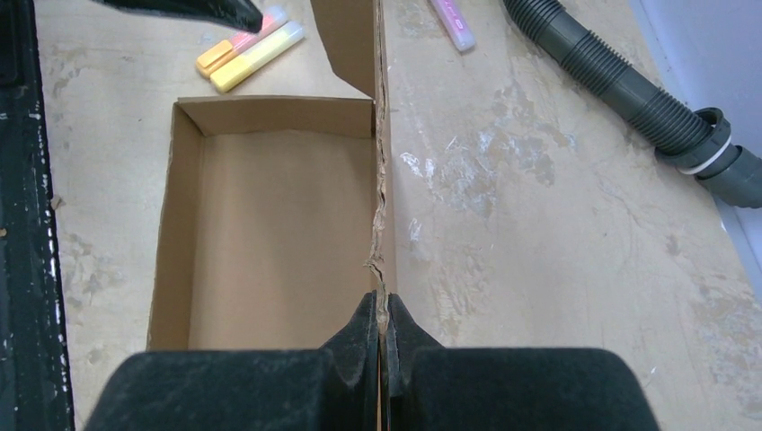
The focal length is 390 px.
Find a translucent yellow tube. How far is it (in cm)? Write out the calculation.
Location: (247, 63)
Endpoints: (214, 86), (299, 26)
Span in the image = sqrt((299 - 214)**2 + (86 - 26)**2) = 104 px
Actual span ~ 11.9 cm
Distance = focal length * actual span / span in the image = 390 * 11.9 / 104 = 44.6 cm
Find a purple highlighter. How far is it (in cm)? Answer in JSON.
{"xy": [456, 24], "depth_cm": 45.3}
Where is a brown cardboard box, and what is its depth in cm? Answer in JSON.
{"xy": [276, 215], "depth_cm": 40.2}
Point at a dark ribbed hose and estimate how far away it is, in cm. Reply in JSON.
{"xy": [686, 134], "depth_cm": 40.6}
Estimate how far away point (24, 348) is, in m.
0.366
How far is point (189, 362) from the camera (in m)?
0.034
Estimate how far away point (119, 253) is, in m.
0.392
